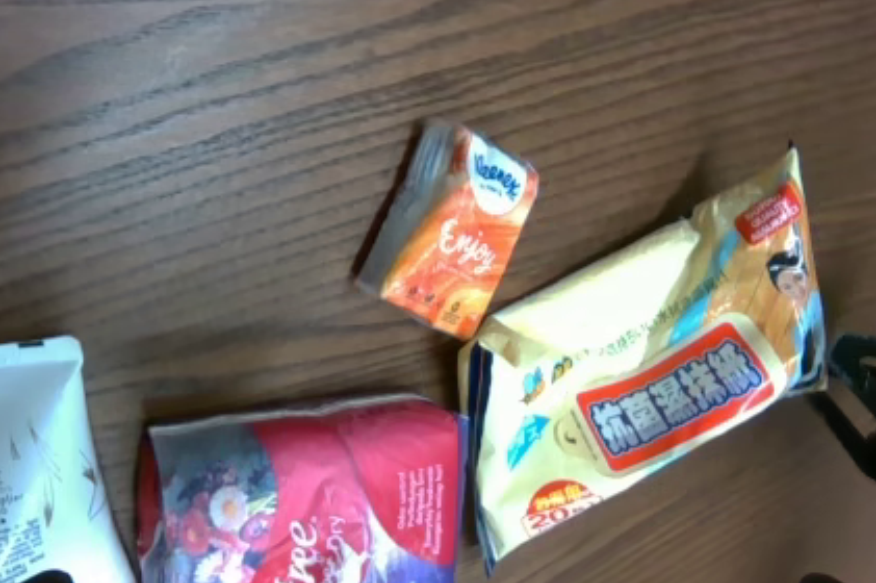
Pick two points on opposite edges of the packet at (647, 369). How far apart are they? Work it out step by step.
True size ≈ 10.1 cm
Edges: (591, 264), (689, 448)
Apparent size = √((689 − 591)² + (448 − 264)²) = 208 px
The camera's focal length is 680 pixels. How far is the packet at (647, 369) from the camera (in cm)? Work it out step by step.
Depth = focal length × true size / apparent size = 680 × 10.1 / 208 = 33.0 cm
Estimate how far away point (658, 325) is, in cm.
32.9
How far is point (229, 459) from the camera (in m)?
0.234
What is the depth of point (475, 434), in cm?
30.4
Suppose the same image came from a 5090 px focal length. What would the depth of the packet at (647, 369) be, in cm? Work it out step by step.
Depth = focal length × true size / apparent size = 5090 × 10.1 / 208 = 247.2 cm
